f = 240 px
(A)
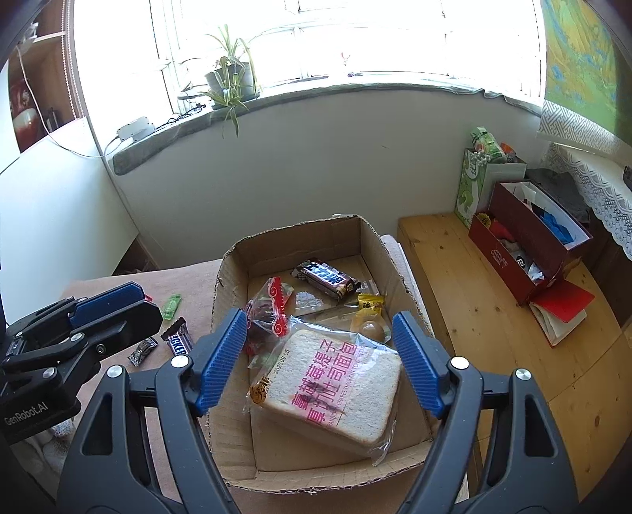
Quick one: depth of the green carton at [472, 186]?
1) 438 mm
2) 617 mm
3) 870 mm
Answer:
2
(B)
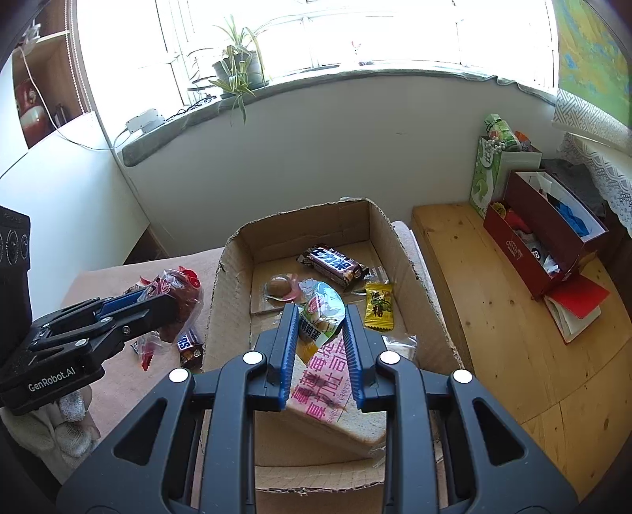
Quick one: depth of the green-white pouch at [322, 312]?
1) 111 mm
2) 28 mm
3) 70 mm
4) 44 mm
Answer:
1
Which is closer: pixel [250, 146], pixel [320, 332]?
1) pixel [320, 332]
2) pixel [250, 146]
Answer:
1
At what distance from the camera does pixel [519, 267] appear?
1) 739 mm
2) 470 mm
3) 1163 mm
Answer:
2
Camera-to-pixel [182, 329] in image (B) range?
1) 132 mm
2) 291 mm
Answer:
1
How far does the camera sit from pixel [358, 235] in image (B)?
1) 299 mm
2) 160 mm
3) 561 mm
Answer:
1
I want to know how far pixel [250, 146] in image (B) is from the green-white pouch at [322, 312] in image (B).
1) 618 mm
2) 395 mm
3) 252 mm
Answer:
1
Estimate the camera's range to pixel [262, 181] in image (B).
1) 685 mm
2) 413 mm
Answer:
1
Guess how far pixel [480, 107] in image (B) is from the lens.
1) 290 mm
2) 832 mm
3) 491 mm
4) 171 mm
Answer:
3
